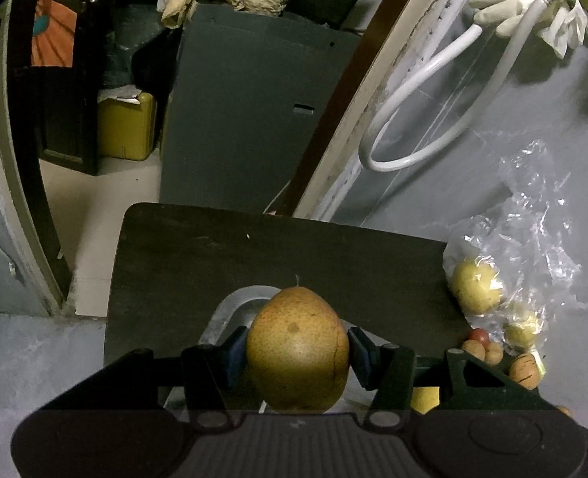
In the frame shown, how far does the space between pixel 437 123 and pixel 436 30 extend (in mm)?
188

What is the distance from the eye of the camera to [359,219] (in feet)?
2.28

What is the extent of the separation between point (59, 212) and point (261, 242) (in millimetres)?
1217

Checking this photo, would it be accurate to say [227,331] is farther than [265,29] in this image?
No

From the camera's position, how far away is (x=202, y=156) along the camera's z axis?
91.6 cm

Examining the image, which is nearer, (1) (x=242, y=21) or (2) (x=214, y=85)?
(1) (x=242, y=21)

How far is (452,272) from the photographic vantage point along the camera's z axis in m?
0.30

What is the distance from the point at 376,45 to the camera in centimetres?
45.3

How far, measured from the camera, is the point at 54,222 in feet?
3.04

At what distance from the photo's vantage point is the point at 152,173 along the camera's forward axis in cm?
130.7

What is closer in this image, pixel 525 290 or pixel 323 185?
pixel 525 290

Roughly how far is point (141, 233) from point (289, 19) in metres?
0.74

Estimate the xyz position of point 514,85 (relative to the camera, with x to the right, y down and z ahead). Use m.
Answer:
(0.358, -0.265, 0.332)

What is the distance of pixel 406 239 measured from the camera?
342mm

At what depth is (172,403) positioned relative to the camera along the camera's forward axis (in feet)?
0.43

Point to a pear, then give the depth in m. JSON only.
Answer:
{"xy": [298, 353], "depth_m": 0.116}

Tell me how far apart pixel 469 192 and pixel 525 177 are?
19.0 centimetres

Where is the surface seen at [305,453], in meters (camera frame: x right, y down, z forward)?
(0.002, 0.040, 0.045)
